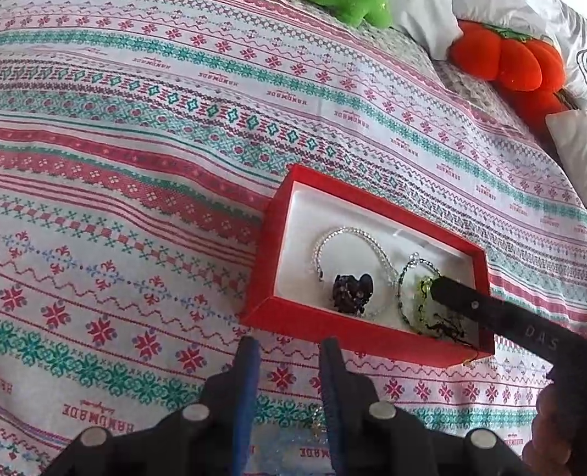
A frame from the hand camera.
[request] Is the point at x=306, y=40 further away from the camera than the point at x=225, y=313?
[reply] Yes.
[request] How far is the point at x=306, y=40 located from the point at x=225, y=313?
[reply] The distance is about 0.316 m.
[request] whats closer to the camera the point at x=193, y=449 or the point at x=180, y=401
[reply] The point at x=193, y=449, it seems.
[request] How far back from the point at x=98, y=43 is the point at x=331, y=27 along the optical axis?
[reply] The point at x=331, y=27 sits 0.116 m further back.
